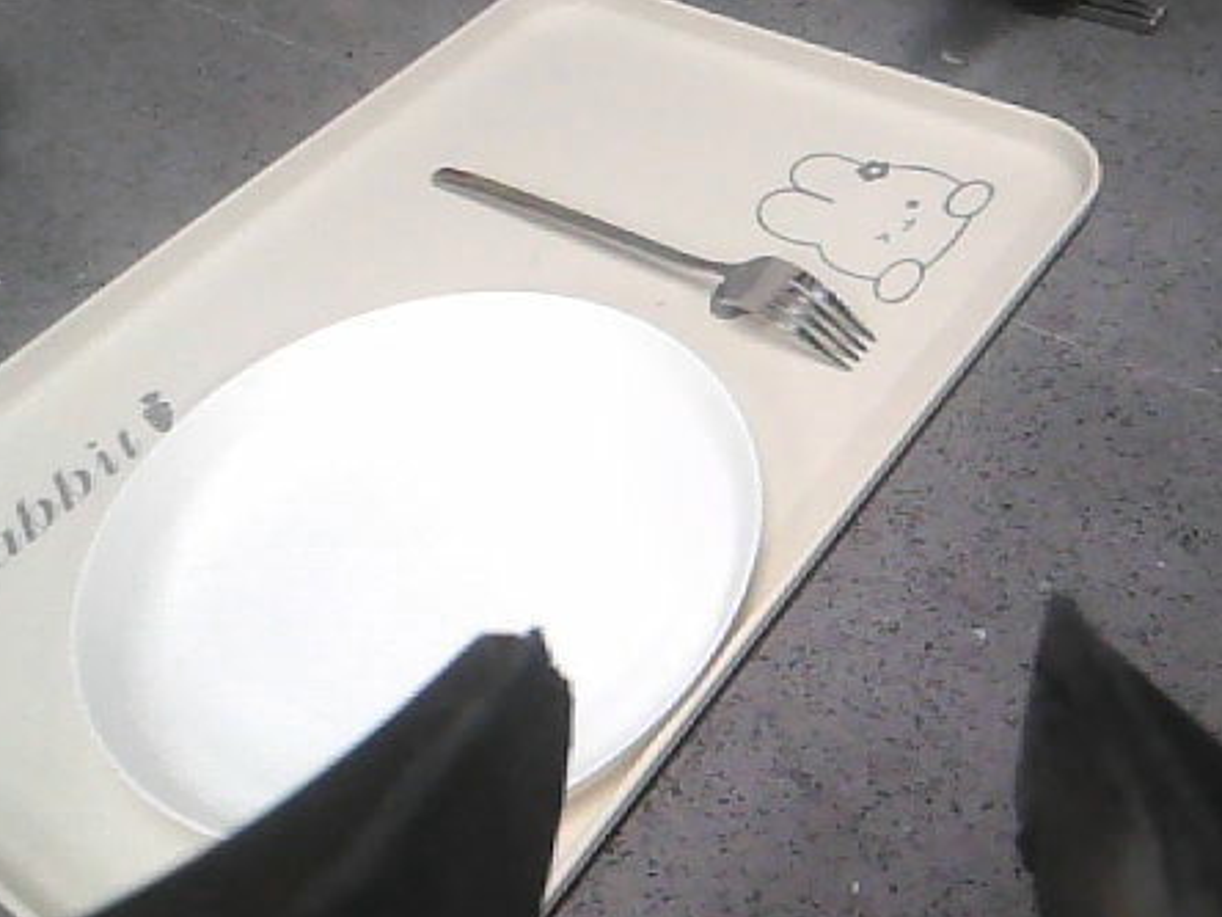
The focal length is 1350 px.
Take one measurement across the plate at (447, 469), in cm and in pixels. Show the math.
Physical size: about 18.2 cm
Edge pixels: (74, 599), (762, 507)
Size in pixels = sqrt((762 - 74)^2 + (599 - 507)^2) = 694 px
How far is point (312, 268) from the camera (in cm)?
47.1
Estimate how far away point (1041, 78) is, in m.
0.511
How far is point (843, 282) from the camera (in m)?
0.444
